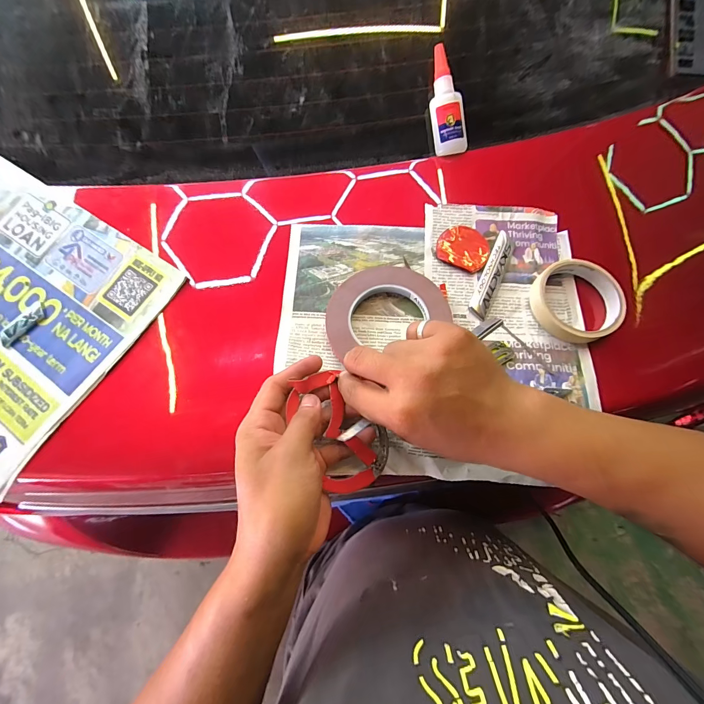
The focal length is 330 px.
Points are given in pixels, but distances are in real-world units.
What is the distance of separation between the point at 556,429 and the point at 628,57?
21.59 inches

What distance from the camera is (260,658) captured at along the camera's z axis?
241 mm

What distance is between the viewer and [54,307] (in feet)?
1.220

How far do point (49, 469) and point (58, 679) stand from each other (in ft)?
5.206

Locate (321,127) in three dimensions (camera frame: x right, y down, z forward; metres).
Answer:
(-0.038, -0.280, 0.416)

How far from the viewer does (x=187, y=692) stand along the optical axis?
221 mm

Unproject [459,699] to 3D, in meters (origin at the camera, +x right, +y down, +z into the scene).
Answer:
(0.064, 0.206, 0.198)

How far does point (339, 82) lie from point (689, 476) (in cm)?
50.8

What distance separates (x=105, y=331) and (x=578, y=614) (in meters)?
0.497

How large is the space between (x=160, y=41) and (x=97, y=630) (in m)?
1.764

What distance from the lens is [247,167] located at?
1.370 feet

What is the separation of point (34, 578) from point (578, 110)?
2.132 m

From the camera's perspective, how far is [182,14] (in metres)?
0.395

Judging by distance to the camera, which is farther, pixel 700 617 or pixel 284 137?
pixel 700 617

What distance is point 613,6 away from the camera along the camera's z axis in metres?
0.434

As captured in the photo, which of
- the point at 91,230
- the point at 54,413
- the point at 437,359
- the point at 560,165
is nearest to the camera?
the point at 437,359

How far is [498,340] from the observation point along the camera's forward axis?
0.345 metres

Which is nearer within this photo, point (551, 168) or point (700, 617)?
point (700, 617)

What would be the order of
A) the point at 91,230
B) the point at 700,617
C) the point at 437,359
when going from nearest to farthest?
1. the point at 437,359
2. the point at 91,230
3. the point at 700,617

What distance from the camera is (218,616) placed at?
0.716ft

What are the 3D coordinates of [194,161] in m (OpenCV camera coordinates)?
(-0.197, -0.240, 0.419)

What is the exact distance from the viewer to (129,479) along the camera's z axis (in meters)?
0.322

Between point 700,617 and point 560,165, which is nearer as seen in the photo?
point 700,617
